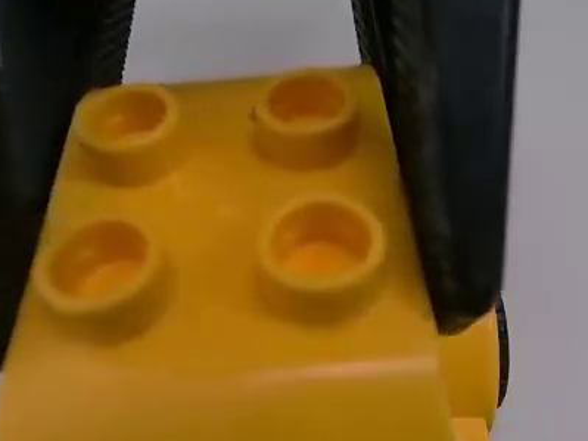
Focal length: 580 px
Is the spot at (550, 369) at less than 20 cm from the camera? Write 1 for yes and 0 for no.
1
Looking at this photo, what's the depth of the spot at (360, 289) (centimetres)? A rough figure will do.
Estimated at 4 cm.
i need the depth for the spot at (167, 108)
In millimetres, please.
It's roughly 57 mm from the lens.
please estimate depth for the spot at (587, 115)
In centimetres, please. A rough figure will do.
It's 16 cm away.
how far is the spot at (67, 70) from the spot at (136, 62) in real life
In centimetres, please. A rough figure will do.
Looks like 12 cm.
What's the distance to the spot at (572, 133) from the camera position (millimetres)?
158 mm, roughly.
